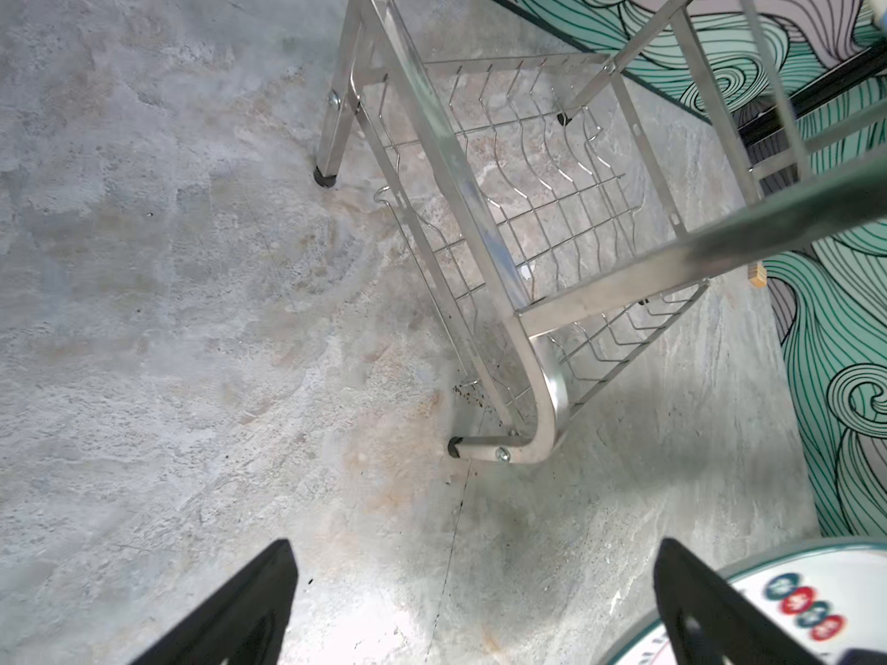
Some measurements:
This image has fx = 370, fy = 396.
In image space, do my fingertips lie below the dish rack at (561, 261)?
Yes.
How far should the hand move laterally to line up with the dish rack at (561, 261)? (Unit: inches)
The left/right gap between the gripper fingers and the dish rack at (561, 261) measures 3.9 inches right.
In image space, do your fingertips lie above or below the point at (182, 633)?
The fingertips appear above the point at (182, 633) in the 2D image.
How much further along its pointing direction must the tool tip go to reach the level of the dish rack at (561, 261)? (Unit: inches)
Depth-wise, along the approach, the dish rack at (561, 261) lies in front of the fingers by 13.4 inches.
